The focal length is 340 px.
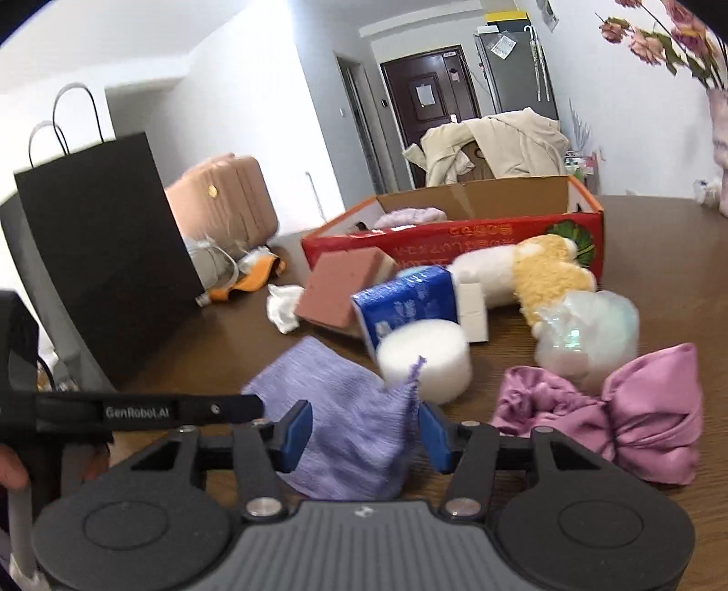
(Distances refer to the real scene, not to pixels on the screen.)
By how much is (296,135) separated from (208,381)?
283.2 cm

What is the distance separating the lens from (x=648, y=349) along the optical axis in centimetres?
17.6

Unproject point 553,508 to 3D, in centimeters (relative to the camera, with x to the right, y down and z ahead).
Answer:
(3.6, 3.4, 5.1)

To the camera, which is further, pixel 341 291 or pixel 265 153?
pixel 265 153

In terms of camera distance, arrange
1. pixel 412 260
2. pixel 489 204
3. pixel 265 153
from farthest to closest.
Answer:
pixel 265 153
pixel 489 204
pixel 412 260

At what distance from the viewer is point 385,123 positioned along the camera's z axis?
12.318 feet

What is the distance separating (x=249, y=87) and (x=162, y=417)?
3.277m

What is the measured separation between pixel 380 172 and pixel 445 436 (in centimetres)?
401.8

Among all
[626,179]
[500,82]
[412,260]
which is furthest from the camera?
[500,82]

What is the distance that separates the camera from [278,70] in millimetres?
2188

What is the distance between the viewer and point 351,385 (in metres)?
0.174

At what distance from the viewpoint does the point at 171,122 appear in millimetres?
2766

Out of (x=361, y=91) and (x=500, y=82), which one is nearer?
(x=500, y=82)

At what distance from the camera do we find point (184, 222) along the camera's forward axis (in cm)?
66.2

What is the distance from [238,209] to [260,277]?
238 millimetres

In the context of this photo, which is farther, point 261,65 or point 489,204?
point 261,65

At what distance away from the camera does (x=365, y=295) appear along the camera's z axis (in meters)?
0.234

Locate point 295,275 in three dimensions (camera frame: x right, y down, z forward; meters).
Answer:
(-0.107, -0.080, 0.501)

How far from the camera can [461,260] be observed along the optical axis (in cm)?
27.1

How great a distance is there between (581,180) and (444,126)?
1029 millimetres

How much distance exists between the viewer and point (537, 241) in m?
0.237

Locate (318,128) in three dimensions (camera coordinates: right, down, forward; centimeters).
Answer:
(-39.7, -165.6, 243.3)

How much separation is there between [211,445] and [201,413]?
6.8 cm
